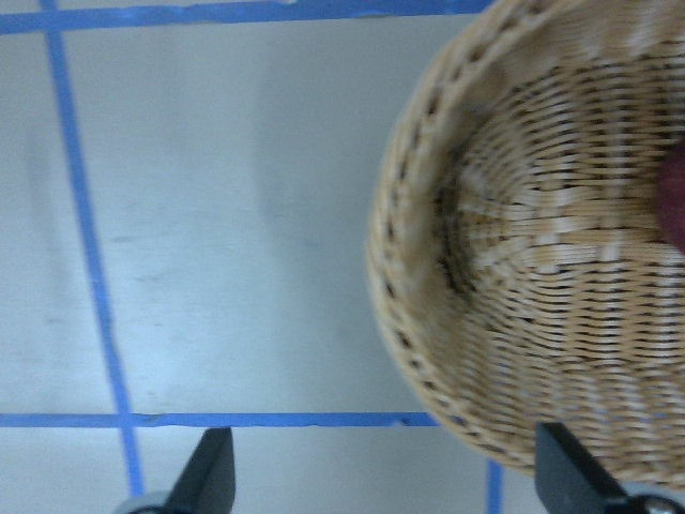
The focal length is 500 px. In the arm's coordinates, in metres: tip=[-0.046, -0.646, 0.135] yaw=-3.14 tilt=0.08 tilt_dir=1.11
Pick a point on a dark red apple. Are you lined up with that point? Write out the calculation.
Dark red apple: at (669, 171)
Going straight down, the gripper lands at: (373, 313)
Error right in the image ≈ 0.145 m
Error up in the image ≈ 0.080 m
Image right, in the arm's axes = (cos(yaw), sin(yaw)) = (cos(-3.14), sin(-3.14)) = (-1.000, -0.002)
Image up, in the arm's axes = (-sin(yaw), cos(yaw)) = (0.002, -1.000)
Move = error right · image right + error up · image up = 0.145 · (-1.000, -0.002) + 0.080 · (0.002, -1.000) = (-0.145, -0.080) m
Goal = tip + move = (-0.046, -0.646) + (-0.145, -0.080) = (-0.191, -0.726) m
Distance to move = √((-0.145)² + (-0.080)²) = 0.166 m
Lined up (within 0.02 m)? 0.166 ≥ 0.02, so no
